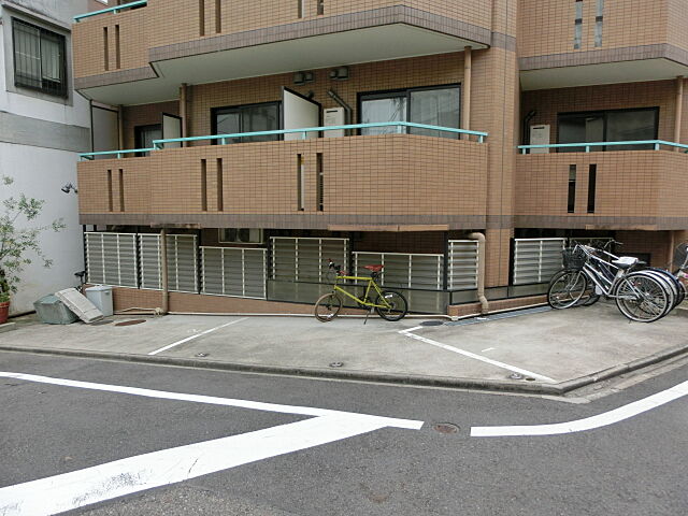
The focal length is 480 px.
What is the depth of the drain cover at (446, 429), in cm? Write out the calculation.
Edges: (433, 428), (459, 428)
Actual size ~ 19.1 cm
Size in pixels = 459 - 433 = 26 px
Depth = focal length * actual size / size in pixels = 480 * 19.1 / 26 = 352.6 cm
